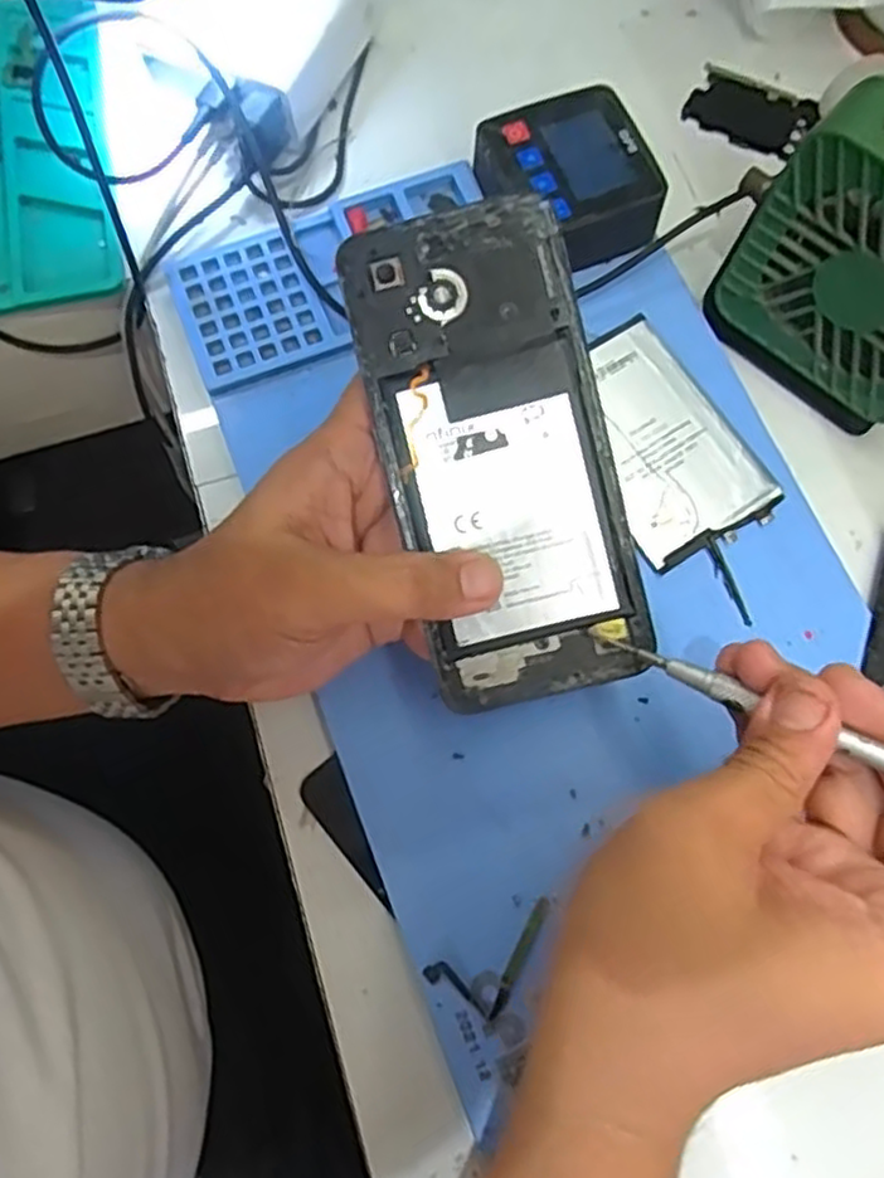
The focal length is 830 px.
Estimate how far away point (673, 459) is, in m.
0.352
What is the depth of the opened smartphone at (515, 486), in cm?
28.6
